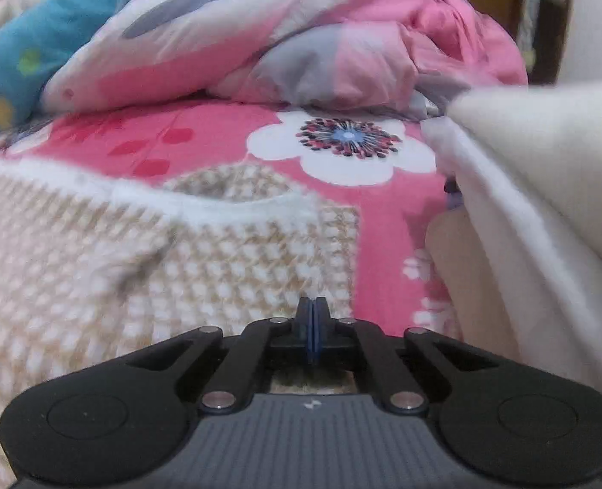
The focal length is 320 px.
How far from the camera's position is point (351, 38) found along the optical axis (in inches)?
14.21

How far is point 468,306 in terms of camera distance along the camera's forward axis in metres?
0.147

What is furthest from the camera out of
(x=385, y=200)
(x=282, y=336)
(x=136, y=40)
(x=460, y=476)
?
(x=136, y=40)

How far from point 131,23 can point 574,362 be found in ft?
1.730

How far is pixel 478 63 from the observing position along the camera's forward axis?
0.604 metres

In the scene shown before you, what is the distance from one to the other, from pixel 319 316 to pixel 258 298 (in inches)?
1.62

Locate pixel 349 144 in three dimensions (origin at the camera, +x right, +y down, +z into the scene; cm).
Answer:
(5.4, -11.2, 34.6)

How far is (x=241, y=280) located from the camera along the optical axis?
0.147 metres

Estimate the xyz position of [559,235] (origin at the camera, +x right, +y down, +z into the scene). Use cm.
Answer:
(8.6, -0.2, 8.2)

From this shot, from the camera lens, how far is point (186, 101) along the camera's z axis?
0.452 metres

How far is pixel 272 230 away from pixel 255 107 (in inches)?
13.41

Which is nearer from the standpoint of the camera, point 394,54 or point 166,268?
point 166,268

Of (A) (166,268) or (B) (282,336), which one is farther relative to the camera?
(A) (166,268)

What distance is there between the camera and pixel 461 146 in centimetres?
14.9

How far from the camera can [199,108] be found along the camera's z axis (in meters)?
0.426

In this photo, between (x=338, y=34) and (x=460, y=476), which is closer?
(x=460, y=476)

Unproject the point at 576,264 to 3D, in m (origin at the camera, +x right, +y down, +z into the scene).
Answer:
(0.084, 0.007, 0.071)

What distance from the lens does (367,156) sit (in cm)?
32.6

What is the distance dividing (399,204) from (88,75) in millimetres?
462

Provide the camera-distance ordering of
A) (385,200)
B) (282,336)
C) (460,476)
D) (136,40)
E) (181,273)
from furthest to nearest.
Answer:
1. (136,40)
2. (385,200)
3. (181,273)
4. (282,336)
5. (460,476)

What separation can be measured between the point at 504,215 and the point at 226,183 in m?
0.153

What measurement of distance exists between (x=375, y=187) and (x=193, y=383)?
23.9cm

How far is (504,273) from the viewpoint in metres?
0.113
